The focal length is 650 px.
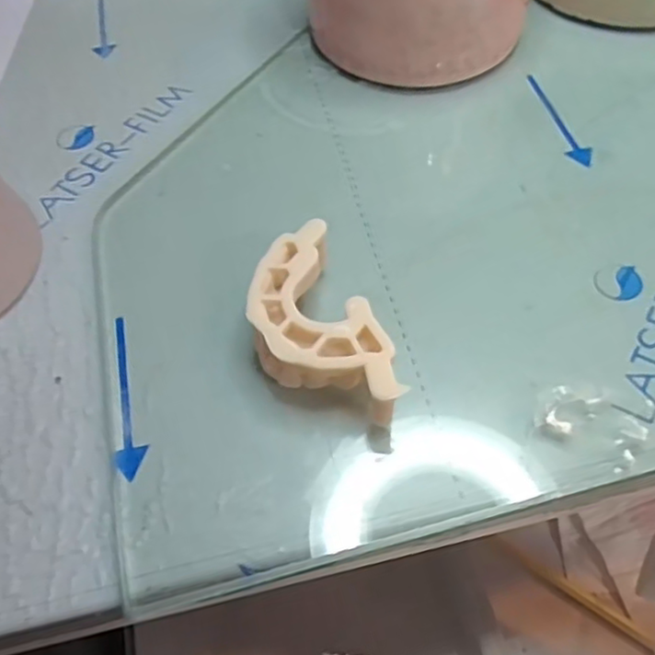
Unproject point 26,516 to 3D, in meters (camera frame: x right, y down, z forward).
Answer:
(-0.073, 0.046, 0.158)

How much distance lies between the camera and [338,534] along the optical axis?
14.9cm

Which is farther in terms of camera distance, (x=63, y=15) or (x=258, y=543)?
(x=63, y=15)

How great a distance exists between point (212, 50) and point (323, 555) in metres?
0.20

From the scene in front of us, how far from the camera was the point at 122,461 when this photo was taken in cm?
16.0

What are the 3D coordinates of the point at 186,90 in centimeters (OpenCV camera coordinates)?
(-5.3, -8.9, 24.4)

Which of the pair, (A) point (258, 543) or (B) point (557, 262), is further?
(B) point (557, 262)

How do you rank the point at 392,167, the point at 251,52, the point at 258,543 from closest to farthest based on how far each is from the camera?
the point at 258,543, the point at 392,167, the point at 251,52

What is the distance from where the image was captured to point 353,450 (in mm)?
158

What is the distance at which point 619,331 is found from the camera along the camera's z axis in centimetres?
17.4

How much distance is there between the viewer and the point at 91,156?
227 mm

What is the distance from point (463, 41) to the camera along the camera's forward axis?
21.4cm

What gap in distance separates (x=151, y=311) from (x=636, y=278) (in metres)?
0.14

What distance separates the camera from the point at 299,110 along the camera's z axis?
23.0cm

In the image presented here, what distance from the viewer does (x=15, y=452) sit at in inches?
6.60

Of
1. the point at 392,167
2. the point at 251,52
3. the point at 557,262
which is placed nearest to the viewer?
the point at 557,262

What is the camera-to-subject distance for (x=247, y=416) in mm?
164

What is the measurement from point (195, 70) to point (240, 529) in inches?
7.04

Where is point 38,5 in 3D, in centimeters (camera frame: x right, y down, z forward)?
(-12.9, -14.3, 29.0)

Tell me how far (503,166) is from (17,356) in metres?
0.16

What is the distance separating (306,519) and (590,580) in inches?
8.27

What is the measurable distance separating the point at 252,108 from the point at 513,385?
136 millimetres
